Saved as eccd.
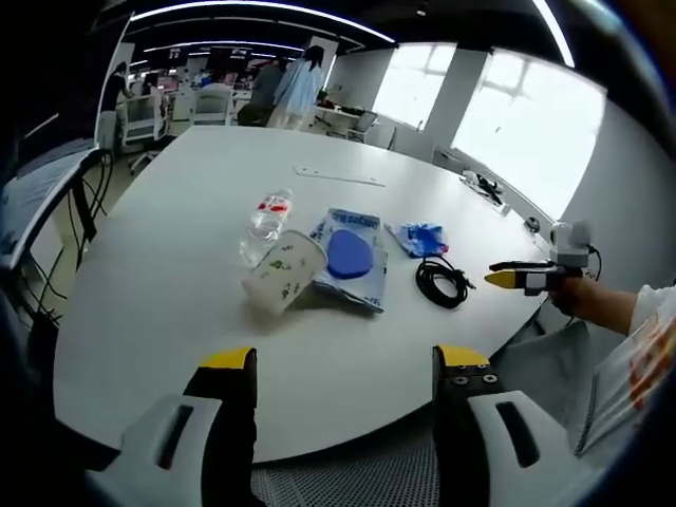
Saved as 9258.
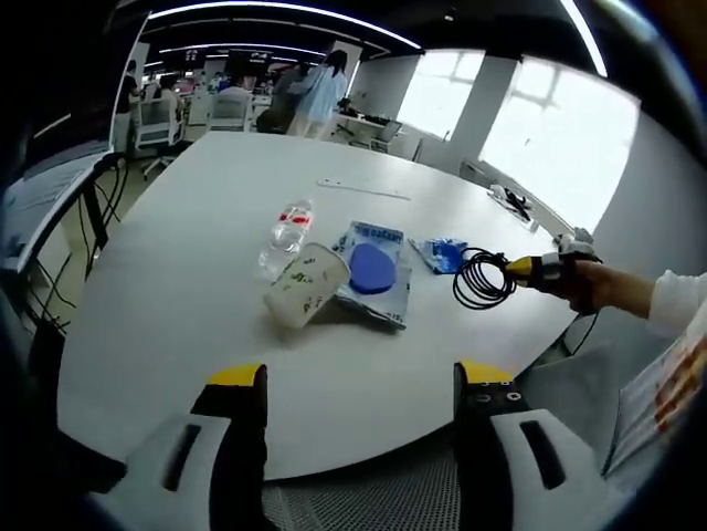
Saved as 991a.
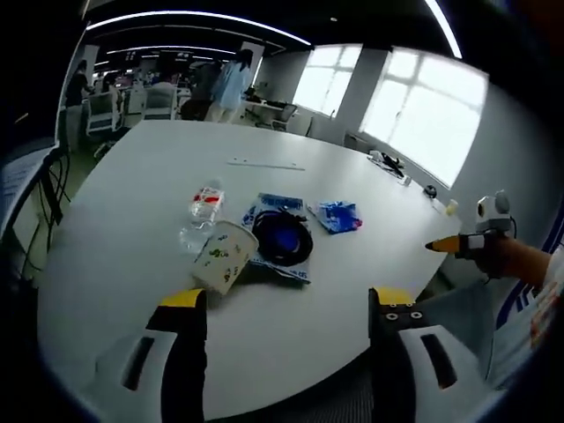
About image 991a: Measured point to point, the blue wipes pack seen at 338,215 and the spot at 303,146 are 65.7 centimeters apart.
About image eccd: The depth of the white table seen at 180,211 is 32.0 centimeters.
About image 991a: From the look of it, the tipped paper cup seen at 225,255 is 20.0 centimeters from the camera.
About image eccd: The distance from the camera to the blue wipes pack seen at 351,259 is 34.4 centimeters.
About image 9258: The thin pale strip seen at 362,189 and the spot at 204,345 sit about 56.0 centimeters from each other.
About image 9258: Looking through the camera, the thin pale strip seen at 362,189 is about 63.8 centimeters away.
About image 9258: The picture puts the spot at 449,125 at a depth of 313.0 centimeters.
